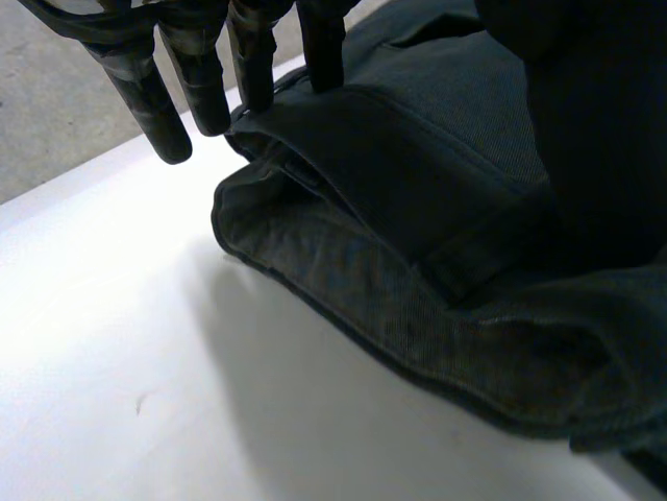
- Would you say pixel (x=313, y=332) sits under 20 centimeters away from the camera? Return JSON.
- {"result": false}
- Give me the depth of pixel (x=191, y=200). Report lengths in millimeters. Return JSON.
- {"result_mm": 409}
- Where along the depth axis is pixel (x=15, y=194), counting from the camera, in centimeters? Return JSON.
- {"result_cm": 52.5}
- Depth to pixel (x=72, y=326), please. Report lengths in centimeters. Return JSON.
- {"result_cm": 32.8}
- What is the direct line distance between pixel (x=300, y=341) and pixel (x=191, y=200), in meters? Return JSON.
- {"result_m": 0.220}
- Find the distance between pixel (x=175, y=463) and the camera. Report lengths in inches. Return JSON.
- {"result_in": 9.0}
